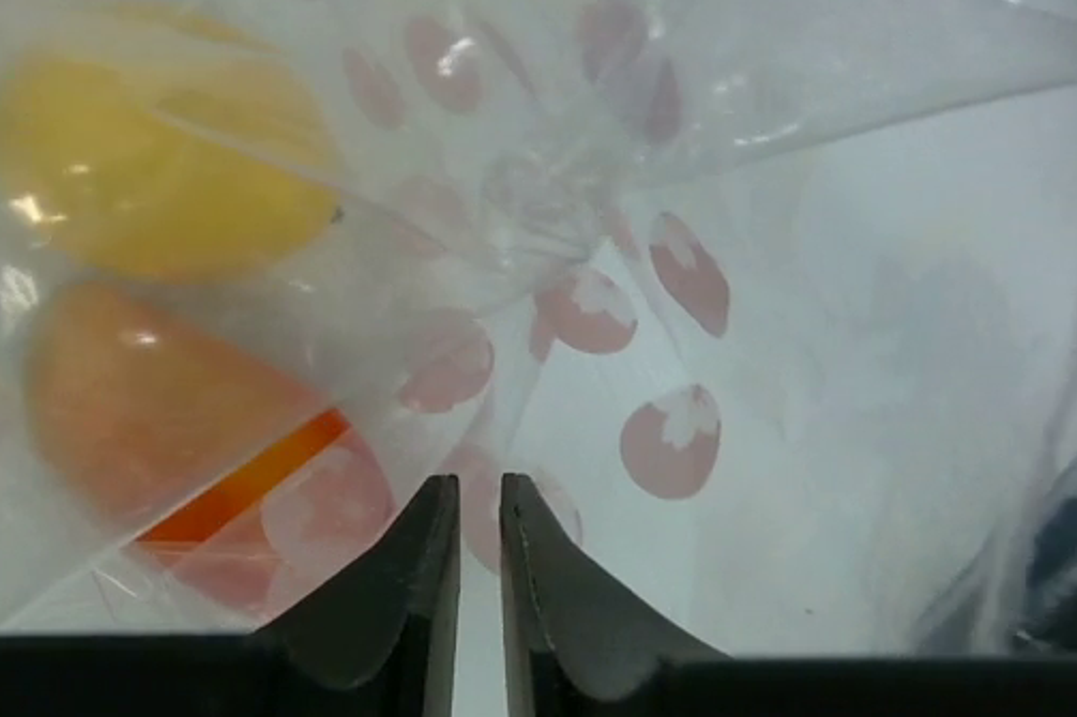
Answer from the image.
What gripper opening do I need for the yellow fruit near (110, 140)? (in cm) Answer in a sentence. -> A grasp on the yellow fruit near (110, 140) requires a jaw opening of about 9 cm.
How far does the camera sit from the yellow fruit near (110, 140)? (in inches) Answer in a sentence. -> The yellow fruit near (110, 140) has a depth from the camera of 9 in.
